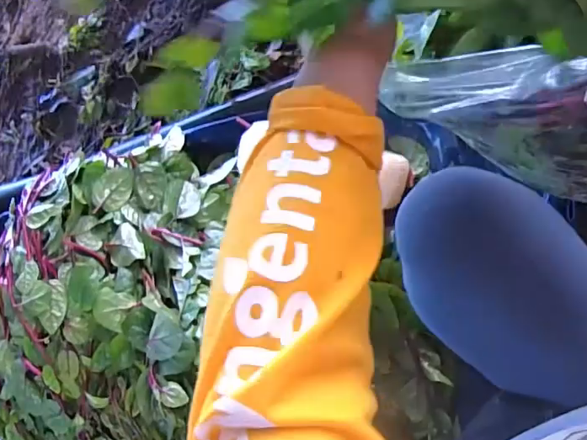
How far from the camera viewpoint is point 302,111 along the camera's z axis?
1.046 ft

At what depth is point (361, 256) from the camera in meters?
0.293

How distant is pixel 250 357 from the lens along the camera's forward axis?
0.249m

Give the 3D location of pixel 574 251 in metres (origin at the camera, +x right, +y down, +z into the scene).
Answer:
(0.235, 0.029, 0.390)

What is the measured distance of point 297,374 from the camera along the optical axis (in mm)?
243

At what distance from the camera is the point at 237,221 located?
296mm

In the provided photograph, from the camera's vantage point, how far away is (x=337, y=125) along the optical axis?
316 mm

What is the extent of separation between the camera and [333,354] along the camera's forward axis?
0.875 feet

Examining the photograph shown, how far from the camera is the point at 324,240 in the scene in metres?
0.281

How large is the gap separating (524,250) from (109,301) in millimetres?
667

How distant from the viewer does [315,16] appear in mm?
355

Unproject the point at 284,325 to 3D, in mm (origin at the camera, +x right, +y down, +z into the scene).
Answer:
(-6, 52, 259)

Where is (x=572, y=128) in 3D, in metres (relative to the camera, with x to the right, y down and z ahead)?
(0.273, -0.092, 0.452)
